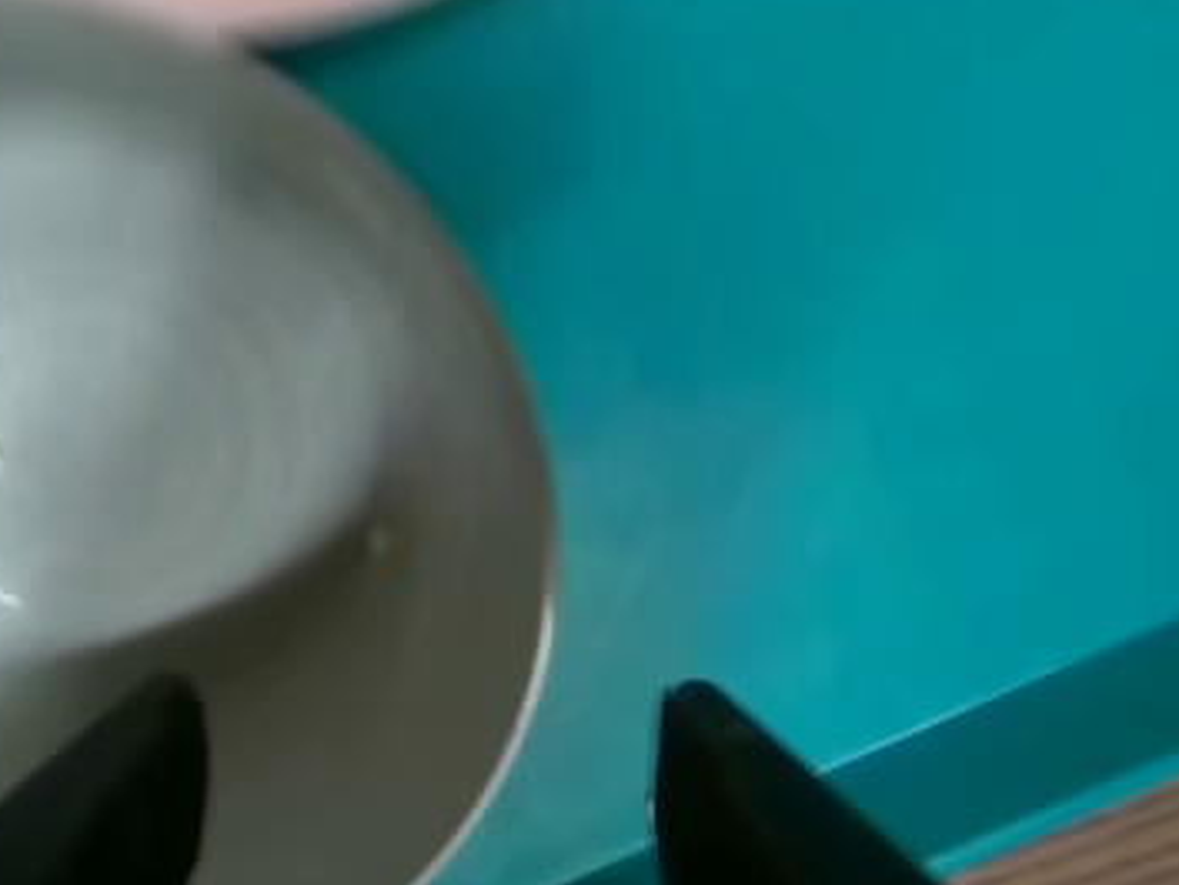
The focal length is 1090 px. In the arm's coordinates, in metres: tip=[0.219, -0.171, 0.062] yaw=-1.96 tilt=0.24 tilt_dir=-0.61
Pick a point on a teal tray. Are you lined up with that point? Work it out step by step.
Teal tray: pixel (946, 151)
Going straight down, the gripper lands at: (408, 542)
Gap right in the picture ~ 0.079 m
Gap up in the picture ~ 0.047 m
Picture right, in the arm's axes = (cos(yaw), sin(yaw)) = (cos(-1.96), sin(-1.96)) = (-0.379, -0.925)
Picture up, in the arm's axes = (-sin(yaw), cos(yaw)) = (0.925, -0.379)
Move = gap right * picture right + gap up * picture up = 0.079 * (-0.379, -0.925) + 0.047 * (0.925, -0.379) = (0.014, -0.091) m
Target = tip + move = (0.219, -0.171) + (0.014, -0.091) = (0.233, -0.262) m
Distance to move = sqrt(0.014**2 + (-0.091)**2) = 0.092 m
Lined up (within 0.02 m)? 0.092 >= 0.02, so no
